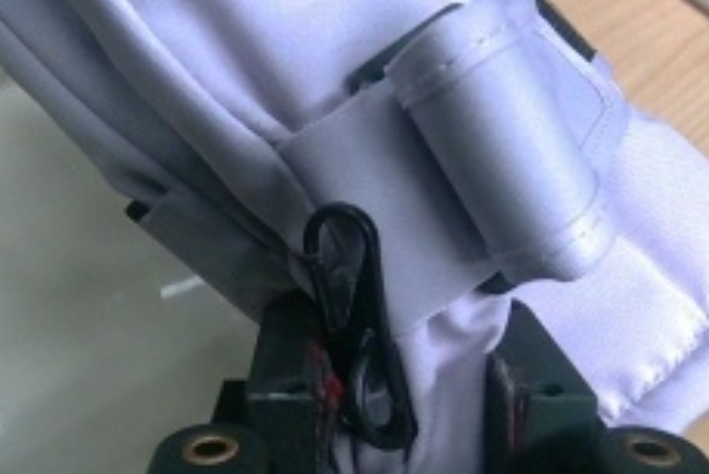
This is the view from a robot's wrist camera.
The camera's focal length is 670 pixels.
### Actual length of the small black clip, please.
(1) 32 mm
(2) 22 mm
1

